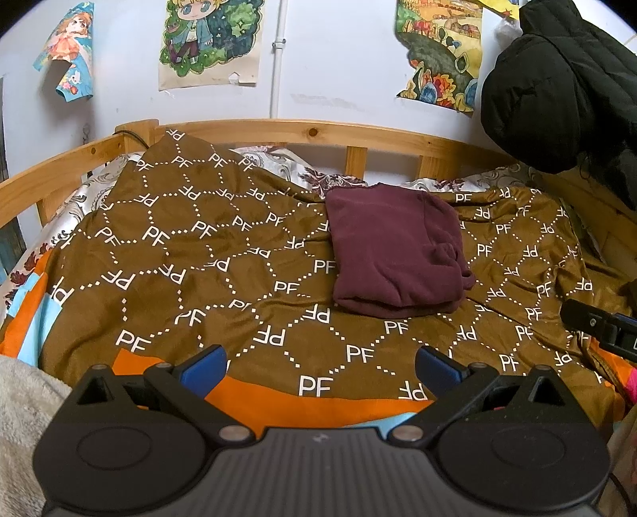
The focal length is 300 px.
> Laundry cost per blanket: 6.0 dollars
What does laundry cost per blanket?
Laundry costs 6.0 dollars per blanket.
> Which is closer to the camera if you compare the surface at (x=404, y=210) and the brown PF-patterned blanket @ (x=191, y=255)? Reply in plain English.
The closer one is the brown PF-patterned blanket @ (x=191, y=255).
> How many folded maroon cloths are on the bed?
There is one folded maroon cloth on the bed.
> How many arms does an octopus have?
An octopus has eight arms.
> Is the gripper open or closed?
It is open.
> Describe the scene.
A bed with a curved wooden rail is covered by a brown patterned blanket with orange and light blue edging, and a folded maroon cloth lies on top. Colourful illustrated pictures hang on the white wall behind it, and a black puffy jacket hangs at the upper right. Black gripper parts with blue pads fill the bottom of the view.
